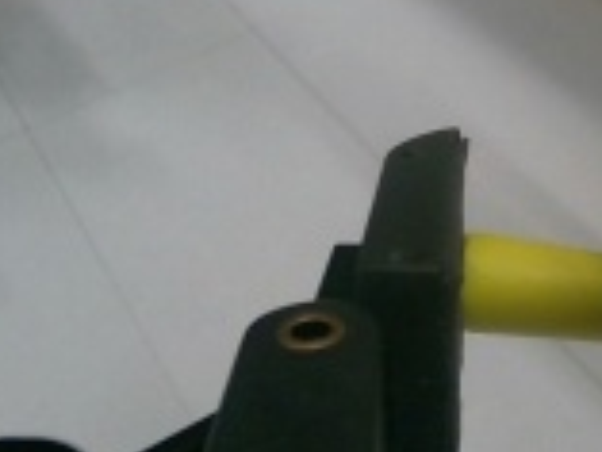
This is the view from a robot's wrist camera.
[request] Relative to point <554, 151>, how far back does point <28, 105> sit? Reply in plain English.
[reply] I'd say 6.0cm.
